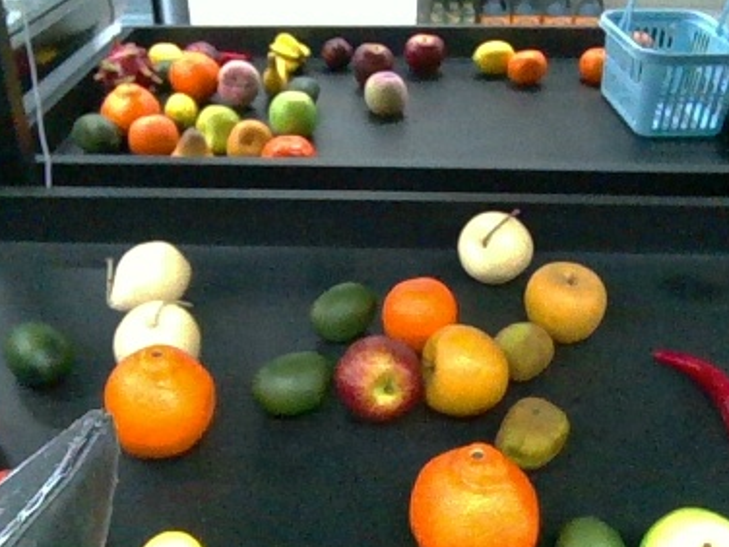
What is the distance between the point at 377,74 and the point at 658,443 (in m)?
0.904

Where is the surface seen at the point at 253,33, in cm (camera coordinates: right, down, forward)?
(-24.2, -52.0, 167.1)

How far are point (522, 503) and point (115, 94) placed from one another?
1.015 metres

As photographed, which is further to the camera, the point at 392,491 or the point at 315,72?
the point at 315,72

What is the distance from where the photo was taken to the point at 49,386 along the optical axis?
2.527 ft

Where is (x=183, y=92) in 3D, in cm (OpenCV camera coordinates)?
(-33.1, -33.2, 140.8)

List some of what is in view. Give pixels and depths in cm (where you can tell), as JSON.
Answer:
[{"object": "red chili", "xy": [712, 386], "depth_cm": 73.5}, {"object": "black shelf", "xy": [326, 214]}]

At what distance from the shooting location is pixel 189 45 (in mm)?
1674

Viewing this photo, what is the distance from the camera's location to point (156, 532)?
0.620m

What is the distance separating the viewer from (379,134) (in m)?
1.309

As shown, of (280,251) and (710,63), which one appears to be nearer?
(280,251)

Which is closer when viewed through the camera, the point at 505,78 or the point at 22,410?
the point at 22,410

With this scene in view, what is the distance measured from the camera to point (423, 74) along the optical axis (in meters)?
1.570

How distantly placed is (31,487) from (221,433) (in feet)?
2.124

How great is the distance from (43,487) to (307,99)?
1254 mm

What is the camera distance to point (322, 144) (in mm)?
1272

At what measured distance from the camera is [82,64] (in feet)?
4.825

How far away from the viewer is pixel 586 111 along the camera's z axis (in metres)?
1.401
